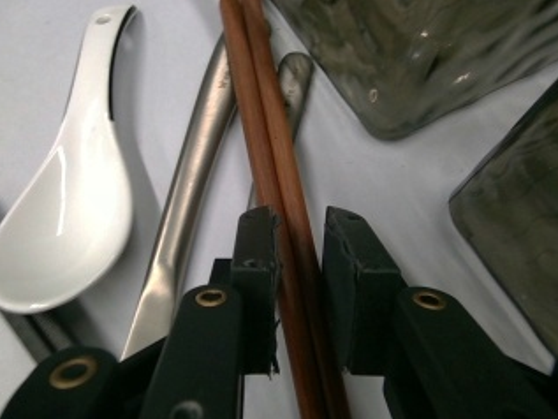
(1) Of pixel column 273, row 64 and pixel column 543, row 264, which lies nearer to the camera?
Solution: Pixel column 543, row 264
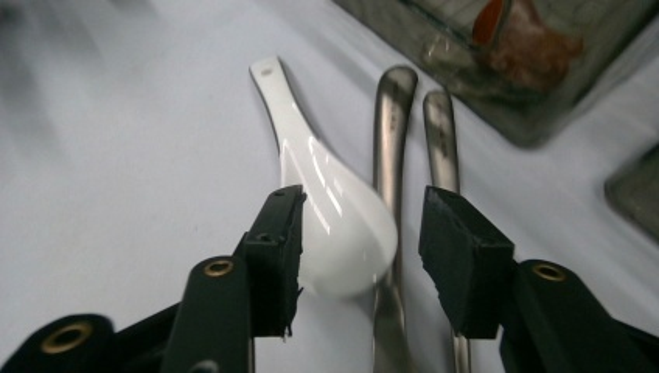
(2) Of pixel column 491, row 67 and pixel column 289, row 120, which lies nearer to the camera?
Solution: Pixel column 491, row 67
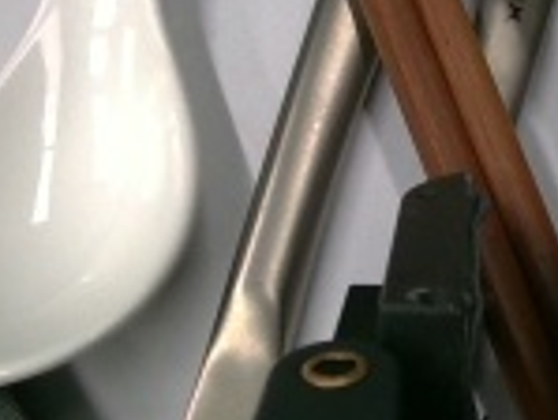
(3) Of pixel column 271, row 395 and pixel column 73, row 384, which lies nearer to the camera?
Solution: Pixel column 271, row 395
